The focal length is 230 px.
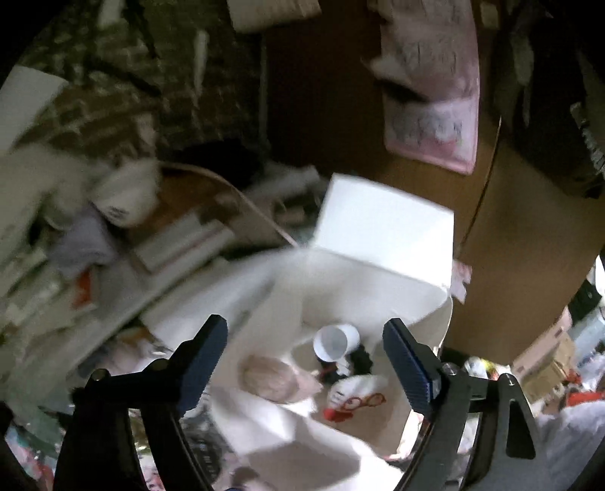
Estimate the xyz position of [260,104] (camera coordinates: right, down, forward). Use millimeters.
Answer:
(-131, -476, 602)

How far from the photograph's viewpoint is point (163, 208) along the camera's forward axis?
0.28 metres

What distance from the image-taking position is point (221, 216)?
314 millimetres

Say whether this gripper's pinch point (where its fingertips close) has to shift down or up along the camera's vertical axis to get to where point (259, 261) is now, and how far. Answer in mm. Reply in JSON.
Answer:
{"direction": "up", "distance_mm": 31}

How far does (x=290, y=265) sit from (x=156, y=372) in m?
0.15

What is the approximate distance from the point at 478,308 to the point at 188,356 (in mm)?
629

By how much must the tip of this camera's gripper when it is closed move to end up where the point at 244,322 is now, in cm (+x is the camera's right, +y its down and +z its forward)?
(-4.6, 1.6, 4.4)

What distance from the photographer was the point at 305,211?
1.427ft

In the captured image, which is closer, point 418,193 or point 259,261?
point 259,261

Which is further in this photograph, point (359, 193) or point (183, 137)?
point (183, 137)

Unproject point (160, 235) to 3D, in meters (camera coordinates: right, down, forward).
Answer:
(-0.175, -0.027, 0.249)

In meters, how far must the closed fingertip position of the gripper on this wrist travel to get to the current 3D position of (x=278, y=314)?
0.09

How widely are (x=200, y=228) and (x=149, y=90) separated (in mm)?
416

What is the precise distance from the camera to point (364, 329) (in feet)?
0.90

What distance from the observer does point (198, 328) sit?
16.9cm

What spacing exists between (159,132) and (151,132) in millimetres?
22

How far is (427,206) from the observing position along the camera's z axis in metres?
0.19

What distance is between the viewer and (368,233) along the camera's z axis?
0.680 feet

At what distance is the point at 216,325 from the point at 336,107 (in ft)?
1.71

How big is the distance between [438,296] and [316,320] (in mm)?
159

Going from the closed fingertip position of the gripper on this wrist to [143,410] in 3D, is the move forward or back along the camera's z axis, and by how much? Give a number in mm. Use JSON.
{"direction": "back", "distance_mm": 85}

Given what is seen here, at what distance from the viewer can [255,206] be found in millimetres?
322

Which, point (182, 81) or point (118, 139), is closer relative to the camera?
point (118, 139)

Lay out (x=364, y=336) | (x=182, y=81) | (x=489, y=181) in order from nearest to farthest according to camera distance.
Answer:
1. (x=364, y=336)
2. (x=489, y=181)
3. (x=182, y=81)

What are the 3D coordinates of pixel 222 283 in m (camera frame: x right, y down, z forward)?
(-0.074, 0.024, 0.207)

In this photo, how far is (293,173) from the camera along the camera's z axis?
1.476 feet

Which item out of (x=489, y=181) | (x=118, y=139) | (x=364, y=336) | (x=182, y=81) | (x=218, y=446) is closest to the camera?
(x=218, y=446)
